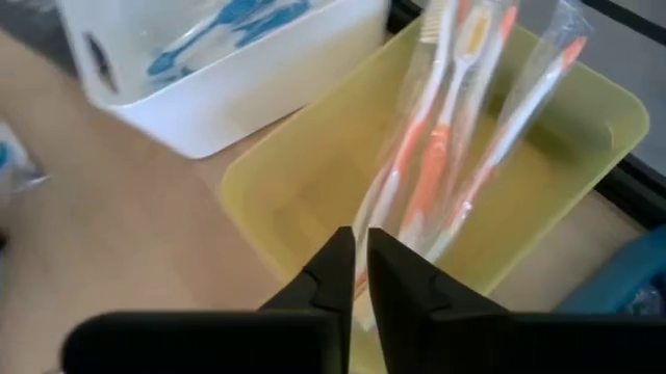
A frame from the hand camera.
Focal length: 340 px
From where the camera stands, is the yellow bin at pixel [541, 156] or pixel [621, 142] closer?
Pixel [621, 142] sits closer.

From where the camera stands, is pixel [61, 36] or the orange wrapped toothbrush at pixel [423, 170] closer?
The orange wrapped toothbrush at pixel [423, 170] sits closer.

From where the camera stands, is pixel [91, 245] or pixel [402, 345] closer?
Pixel [402, 345] sits closer.

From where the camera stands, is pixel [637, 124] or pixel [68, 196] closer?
Pixel [637, 124] sits closer.

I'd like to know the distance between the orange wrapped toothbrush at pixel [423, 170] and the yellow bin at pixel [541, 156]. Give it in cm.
The distance is about 9.9 cm.

